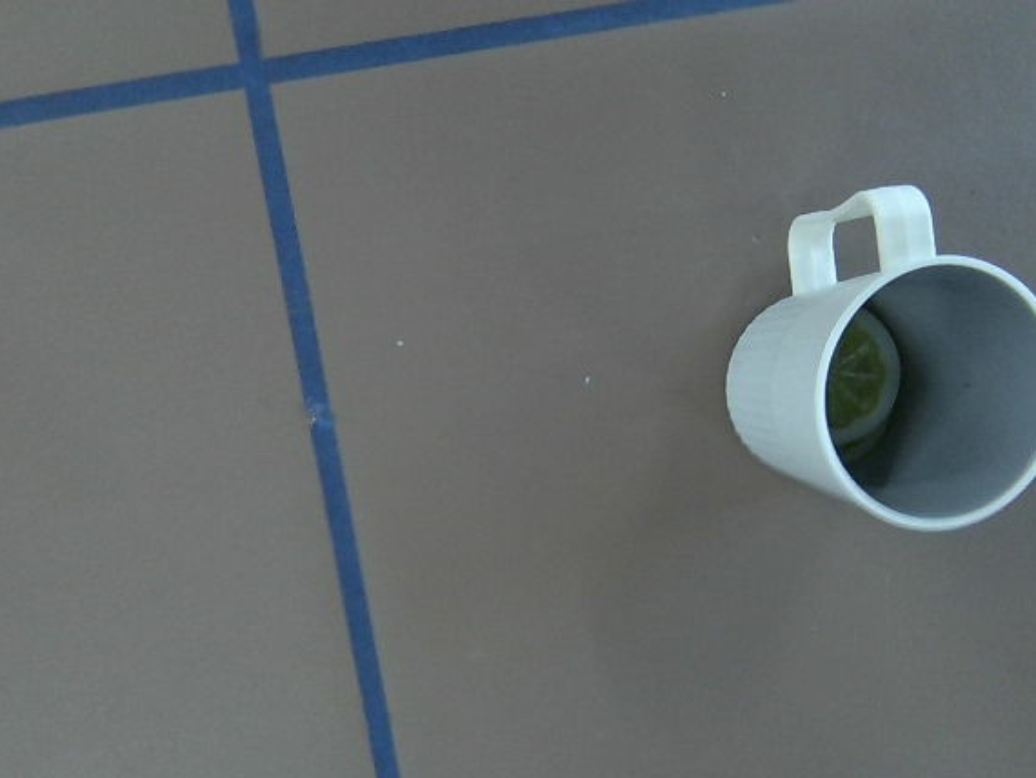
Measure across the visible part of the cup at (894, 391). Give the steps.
True span ≈ 8.3 cm
Edge pixels: (843, 499), (960, 256)
Span in the image = √((960 − 843)² + (499 − 256)²) = 270 px
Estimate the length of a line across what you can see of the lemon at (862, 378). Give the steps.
True span ≈ 5.9 cm
Edge pixels: (858, 456), (867, 311)
Span in the image = √((867 − 858)² + (456 − 311)²) = 145 px
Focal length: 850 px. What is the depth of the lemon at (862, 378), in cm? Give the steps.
Depth = focal length × true span ÷ span in the image = 850 × 5.9 ÷ 145 = 34.6 cm
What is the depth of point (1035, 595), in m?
0.374
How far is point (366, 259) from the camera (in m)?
0.340
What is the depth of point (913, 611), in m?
0.370
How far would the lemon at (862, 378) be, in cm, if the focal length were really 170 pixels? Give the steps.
Depth = focal length × true span ÷ span in the image = 170 × 5.9 ÷ 145 = 6.9 cm
